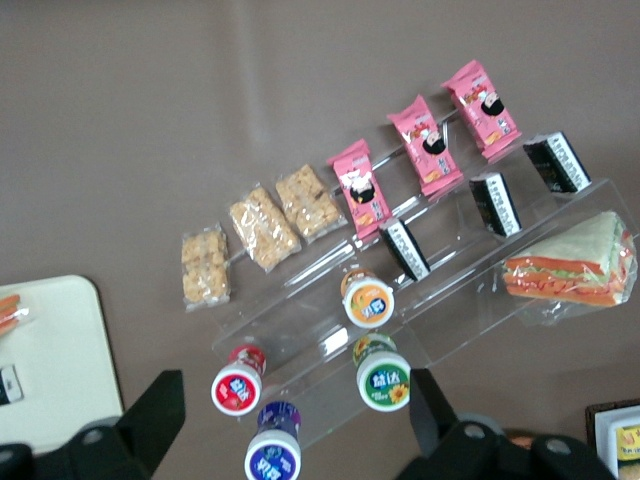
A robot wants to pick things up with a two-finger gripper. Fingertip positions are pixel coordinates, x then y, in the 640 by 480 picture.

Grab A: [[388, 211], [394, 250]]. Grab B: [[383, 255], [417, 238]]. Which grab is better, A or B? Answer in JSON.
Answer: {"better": "B", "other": "finger_hits_object"}

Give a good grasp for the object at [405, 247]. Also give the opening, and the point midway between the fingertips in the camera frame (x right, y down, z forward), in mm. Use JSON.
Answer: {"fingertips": [[383, 258], [419, 237]], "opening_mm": 52, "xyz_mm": [95, 9, 480]}

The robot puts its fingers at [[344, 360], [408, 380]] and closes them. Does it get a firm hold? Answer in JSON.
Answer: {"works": true}

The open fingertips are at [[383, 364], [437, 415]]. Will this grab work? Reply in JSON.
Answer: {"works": false, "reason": "finger_hits_object"}

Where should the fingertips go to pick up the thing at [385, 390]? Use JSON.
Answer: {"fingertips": [[346, 381], [408, 359]]}

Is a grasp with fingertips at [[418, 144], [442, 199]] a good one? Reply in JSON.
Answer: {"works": false, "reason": "finger_hits_object"}

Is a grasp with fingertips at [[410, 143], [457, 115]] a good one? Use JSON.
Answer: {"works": false, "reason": "finger_hits_object"}

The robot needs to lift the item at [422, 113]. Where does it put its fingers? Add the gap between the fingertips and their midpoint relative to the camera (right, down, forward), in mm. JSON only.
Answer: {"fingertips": [[400, 171], [449, 145]], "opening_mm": 78, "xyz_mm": [143, -117, 547]}

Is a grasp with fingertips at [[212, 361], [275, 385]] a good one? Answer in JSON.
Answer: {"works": true}

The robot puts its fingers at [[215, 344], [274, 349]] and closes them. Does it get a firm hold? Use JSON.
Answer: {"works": false, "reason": "slips"}

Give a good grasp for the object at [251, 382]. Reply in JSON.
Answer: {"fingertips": [[211, 368], [270, 392]]}

